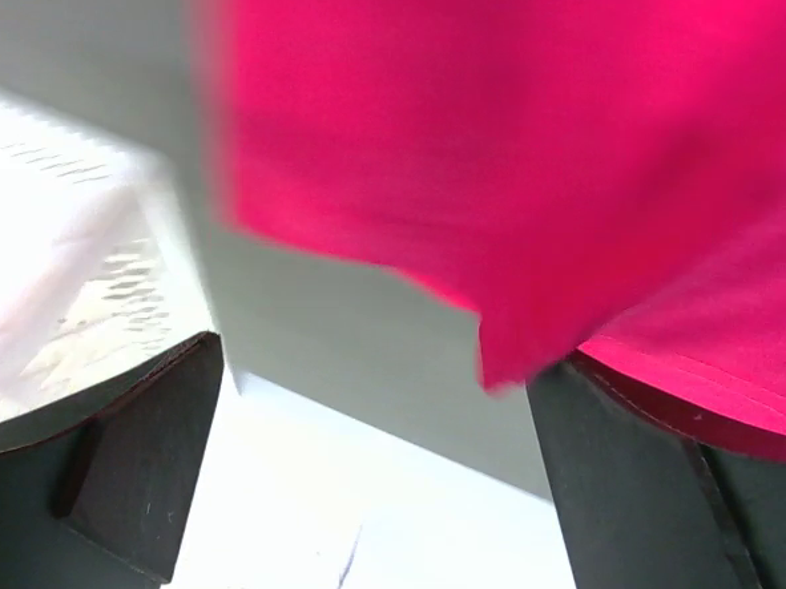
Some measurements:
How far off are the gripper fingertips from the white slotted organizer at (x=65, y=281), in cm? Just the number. 9.4
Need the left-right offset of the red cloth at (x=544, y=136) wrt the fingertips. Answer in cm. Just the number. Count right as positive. 3.6
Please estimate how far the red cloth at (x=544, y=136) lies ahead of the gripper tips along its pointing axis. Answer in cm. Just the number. 1.0
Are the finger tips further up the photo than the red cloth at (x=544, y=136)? no
